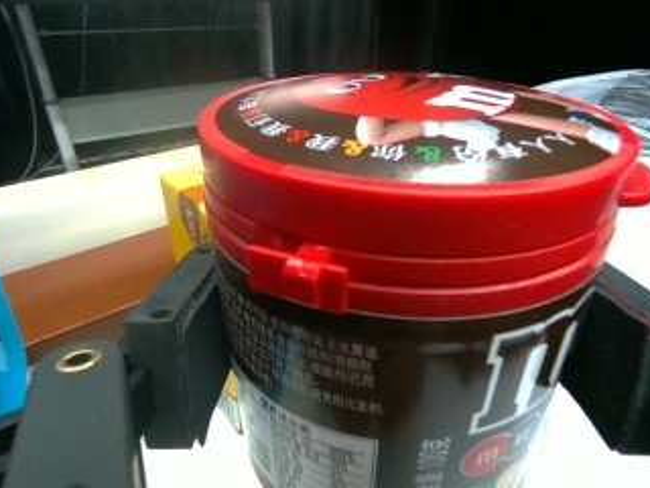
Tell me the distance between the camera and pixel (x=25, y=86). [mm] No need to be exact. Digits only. 1612
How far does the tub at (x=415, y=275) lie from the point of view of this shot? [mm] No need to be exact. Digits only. 44
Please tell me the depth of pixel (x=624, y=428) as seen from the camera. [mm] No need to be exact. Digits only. 60
